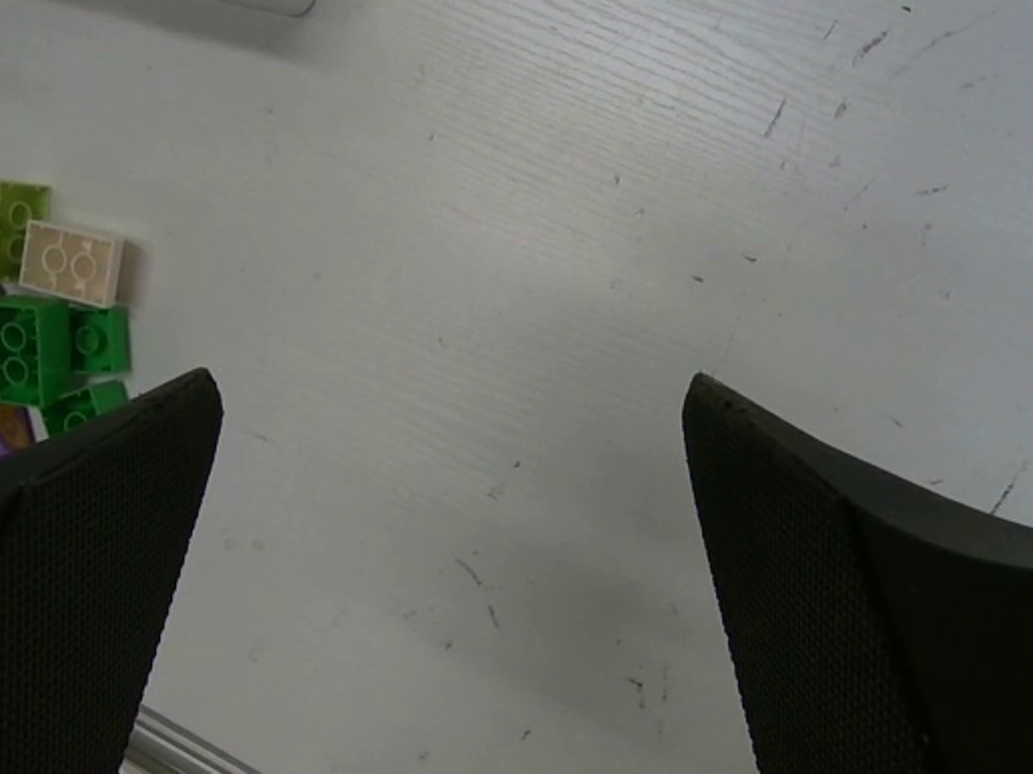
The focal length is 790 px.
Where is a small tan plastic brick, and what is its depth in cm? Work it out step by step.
Position in the image: (69, 263)
Opposite edges: (64, 298), (78, 229)
Apparent span = √((78 − 64)² + (298 − 229)²) = 70 px
Real span ≈ 3.3 cm
Depth = focal length × real span / apparent span = 790 × 3.3 / 70 = 37.2 cm
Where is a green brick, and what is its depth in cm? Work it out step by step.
Position in the image: (25, 327)
Opposite edges: (24, 298), (30, 406)
Apparent span = √((30 − 24)² + (406 − 298)²) = 108 px
Real span ≈ 5.1 cm
Depth = focal length × real span / apparent span = 790 × 5.1 / 108 = 37.3 cm
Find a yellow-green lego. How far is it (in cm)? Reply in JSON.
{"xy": [3, 207], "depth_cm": 35.9}
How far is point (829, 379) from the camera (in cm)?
31.0
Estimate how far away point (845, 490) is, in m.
0.09
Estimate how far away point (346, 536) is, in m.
0.36
